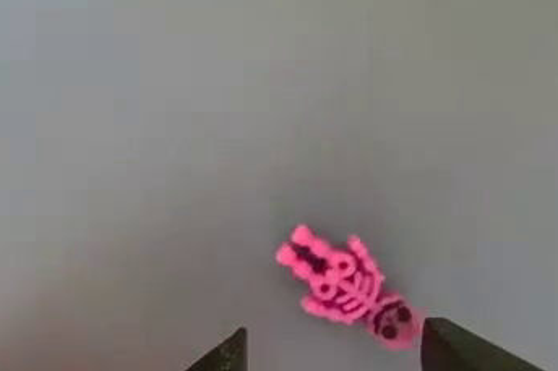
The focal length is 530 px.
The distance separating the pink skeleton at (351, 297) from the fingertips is 12 millimetres.
